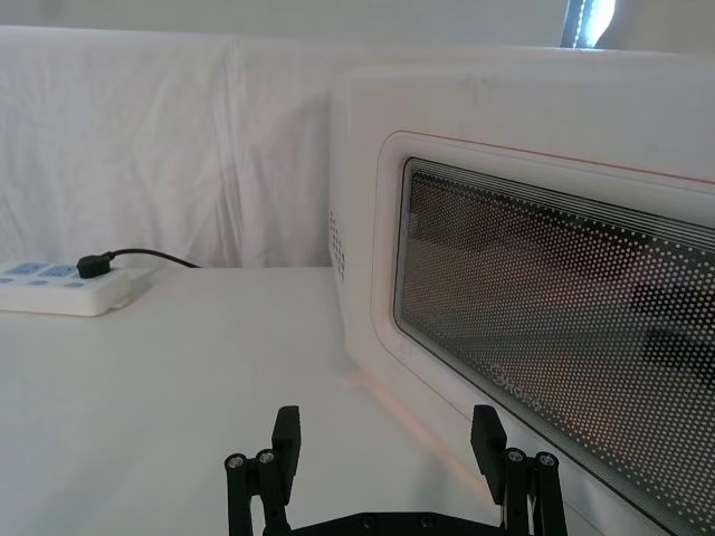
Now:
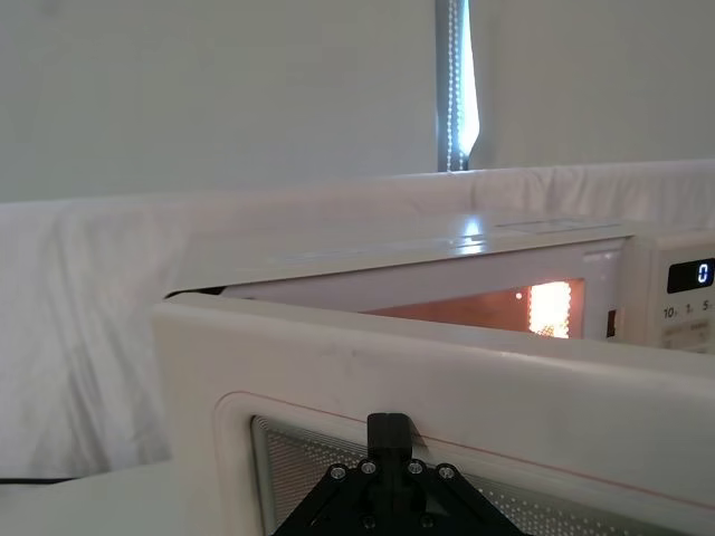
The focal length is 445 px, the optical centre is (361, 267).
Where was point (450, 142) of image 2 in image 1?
[579, 28]
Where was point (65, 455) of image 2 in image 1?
[211, 255]
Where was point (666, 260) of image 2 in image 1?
out of view
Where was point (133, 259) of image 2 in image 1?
[281, 94]
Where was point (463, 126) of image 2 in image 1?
[596, 10]
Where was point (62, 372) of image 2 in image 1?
[215, 185]
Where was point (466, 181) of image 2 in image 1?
[595, 57]
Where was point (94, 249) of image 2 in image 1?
[250, 80]
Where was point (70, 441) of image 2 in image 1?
[216, 245]
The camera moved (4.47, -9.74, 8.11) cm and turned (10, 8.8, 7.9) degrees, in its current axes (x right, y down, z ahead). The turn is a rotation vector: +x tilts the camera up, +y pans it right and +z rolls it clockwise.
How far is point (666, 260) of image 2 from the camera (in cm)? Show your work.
Same point in image 1: out of view, so can't triangulate
Depth ≈ 33.8 cm
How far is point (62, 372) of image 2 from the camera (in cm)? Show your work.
Same point in image 1: (215, 185)
Lens distortion: small
Without the rotation = (215, 185) rotated by (-10, -8.8, -7.9) degrees = (132, 287)
Shift in y = 287 - 372 = -85 px
Pixels from centre = 287 - 267 = 20 px
Depth = (focal length * move down - pixels from centre * move ahead) / shift = (445 * (-9.74) - 20 * 8.11) / (-85) = (-4334.3 - 162.2) / (-85) = -4496.5 / (-85) = 52.9 cm
